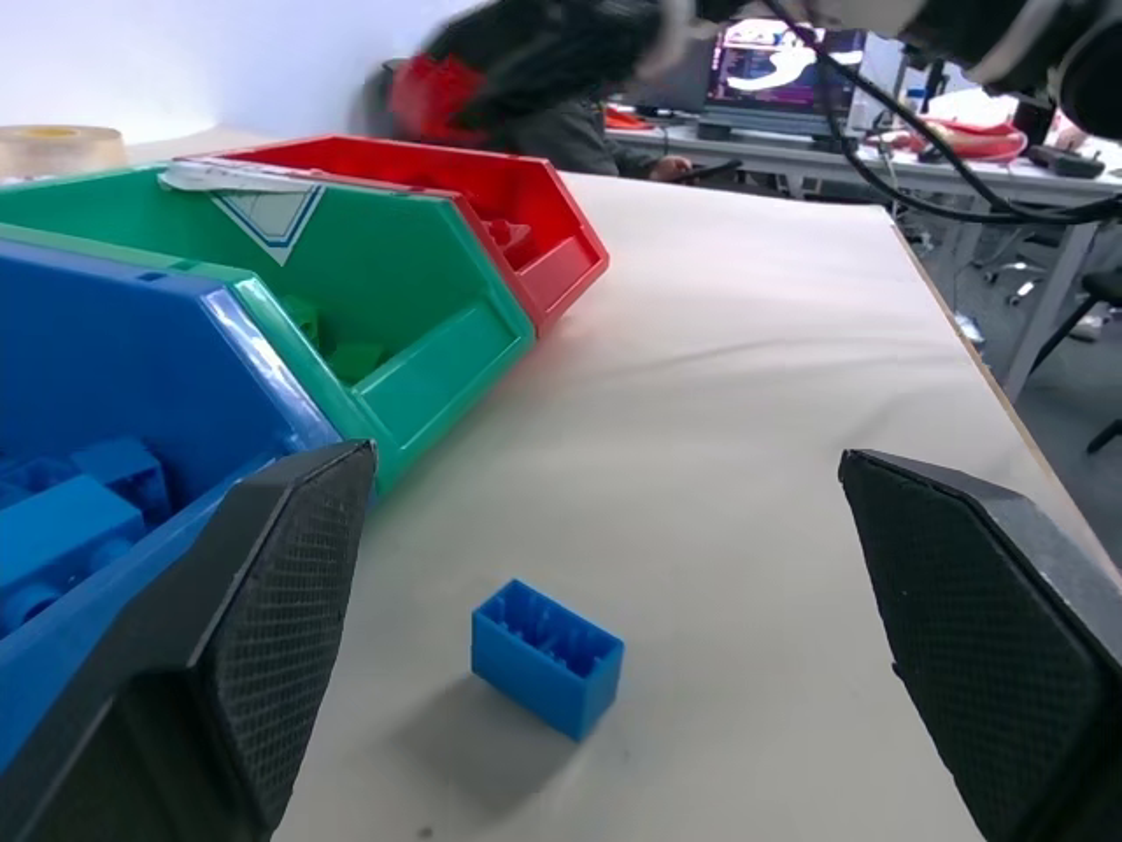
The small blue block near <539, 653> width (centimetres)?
2.4 cm
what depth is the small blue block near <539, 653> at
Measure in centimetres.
14.5 cm
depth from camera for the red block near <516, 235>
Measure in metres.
0.306 m
